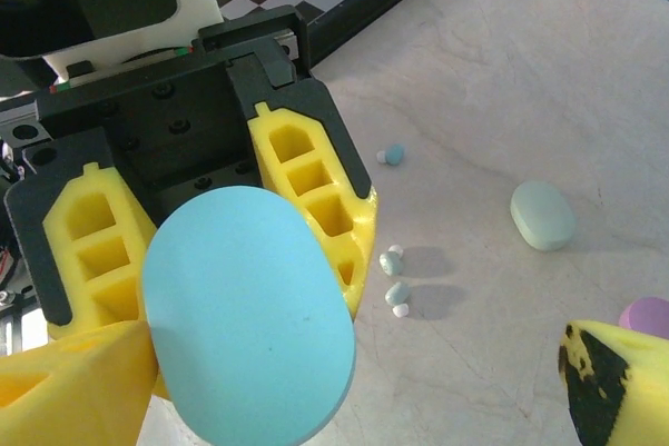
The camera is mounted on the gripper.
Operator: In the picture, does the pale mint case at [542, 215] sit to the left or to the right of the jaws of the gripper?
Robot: right
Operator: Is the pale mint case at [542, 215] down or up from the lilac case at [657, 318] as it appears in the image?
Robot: up
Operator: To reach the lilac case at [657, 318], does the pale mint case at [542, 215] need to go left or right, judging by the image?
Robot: right
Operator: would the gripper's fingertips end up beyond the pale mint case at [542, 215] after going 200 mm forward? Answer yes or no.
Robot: No
